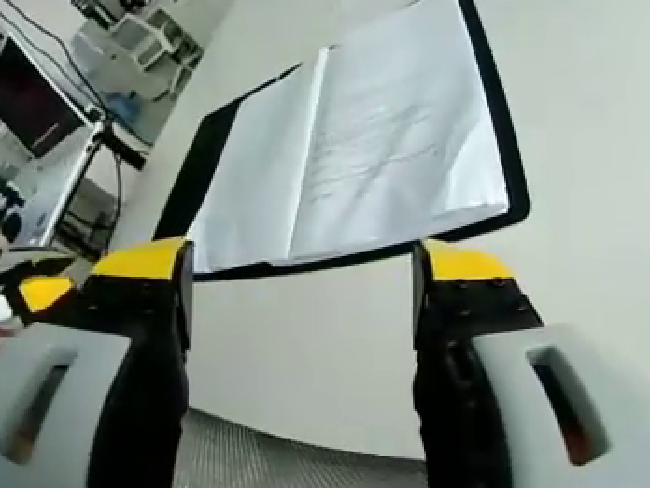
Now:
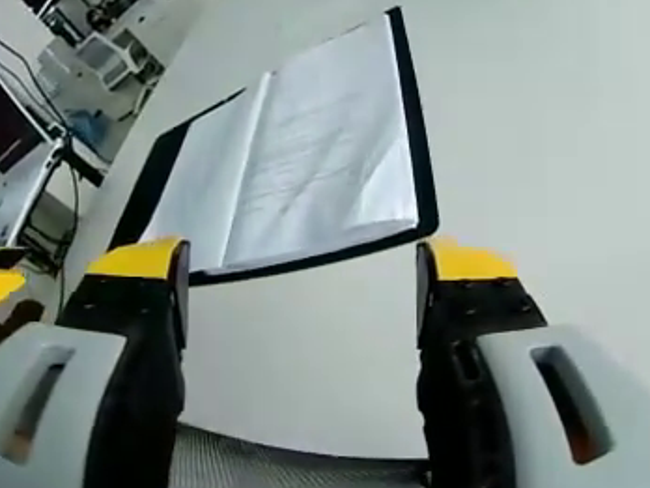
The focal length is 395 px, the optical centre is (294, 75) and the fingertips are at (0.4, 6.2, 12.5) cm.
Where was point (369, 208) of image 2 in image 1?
[457, 191]
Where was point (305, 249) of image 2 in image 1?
[386, 237]
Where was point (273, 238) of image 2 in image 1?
[349, 225]
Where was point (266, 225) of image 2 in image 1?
[339, 211]
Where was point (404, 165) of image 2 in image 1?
[490, 145]
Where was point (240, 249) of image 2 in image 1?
[309, 238]
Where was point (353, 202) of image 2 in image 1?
[441, 185]
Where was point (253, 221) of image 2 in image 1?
[323, 207]
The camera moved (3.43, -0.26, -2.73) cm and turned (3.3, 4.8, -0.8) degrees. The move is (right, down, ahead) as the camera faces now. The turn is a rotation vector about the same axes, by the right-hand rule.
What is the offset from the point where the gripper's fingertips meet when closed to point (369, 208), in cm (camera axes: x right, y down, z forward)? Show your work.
In image 1: (457, 191)
Lens distortion: too large to triangulate
Estimated depth ≈ 27.1 cm
Right of the camera ≈ 5.4 cm
Down from the camera ≈ 9.6 cm
Offset = (right, down, depth) − fingertips = (5.4, 9.6, 27.1) − (0.4, 6.2, 12.5) = (5.0, 3.4, 14.6) cm
Between the fingers? no
